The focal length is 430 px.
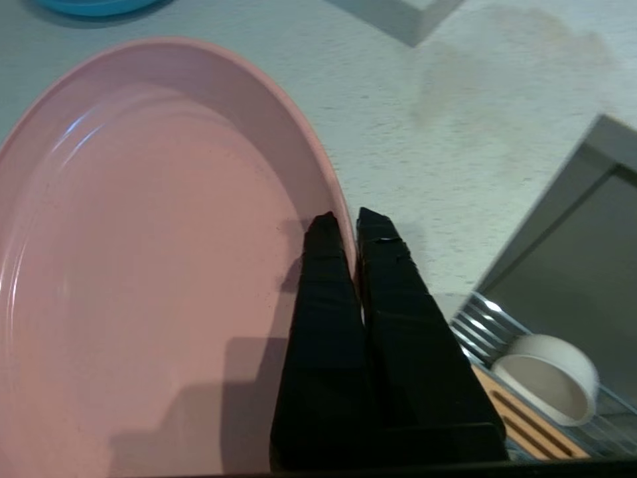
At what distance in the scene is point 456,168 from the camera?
341 millimetres

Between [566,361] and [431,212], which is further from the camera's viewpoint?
[566,361]

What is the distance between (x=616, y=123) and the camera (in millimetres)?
361

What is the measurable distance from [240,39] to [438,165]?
226 mm

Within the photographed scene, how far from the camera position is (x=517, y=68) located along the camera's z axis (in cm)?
38.6

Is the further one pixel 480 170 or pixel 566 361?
pixel 566 361

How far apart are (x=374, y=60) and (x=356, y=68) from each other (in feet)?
0.062

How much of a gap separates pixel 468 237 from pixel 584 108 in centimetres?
16.7

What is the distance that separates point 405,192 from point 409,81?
0.115 metres

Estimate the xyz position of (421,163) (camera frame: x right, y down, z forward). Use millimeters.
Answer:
(82, -60, 344)

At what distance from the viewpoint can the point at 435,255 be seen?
0.308 m

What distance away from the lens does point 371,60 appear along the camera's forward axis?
1.293ft

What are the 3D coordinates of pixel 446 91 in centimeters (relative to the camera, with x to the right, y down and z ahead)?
(11.1, -12.8, 37.6)

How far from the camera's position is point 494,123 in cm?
35.9

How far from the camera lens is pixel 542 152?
1.133 ft

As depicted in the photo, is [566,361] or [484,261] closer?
[484,261]

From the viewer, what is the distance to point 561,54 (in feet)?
1.285
